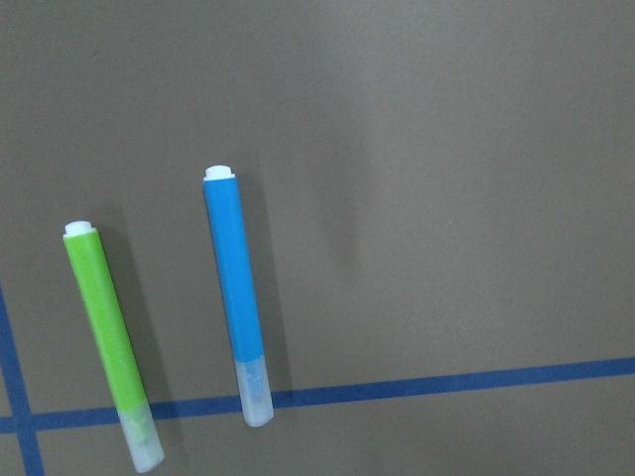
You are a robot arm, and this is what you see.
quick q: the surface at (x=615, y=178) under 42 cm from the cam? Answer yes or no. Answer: Yes
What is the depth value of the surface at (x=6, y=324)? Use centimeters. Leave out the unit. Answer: 23.6
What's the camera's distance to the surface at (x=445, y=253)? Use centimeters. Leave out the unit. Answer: 23.6
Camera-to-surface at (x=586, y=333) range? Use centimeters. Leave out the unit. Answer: 24.5
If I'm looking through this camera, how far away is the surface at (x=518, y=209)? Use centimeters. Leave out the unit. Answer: 23.3
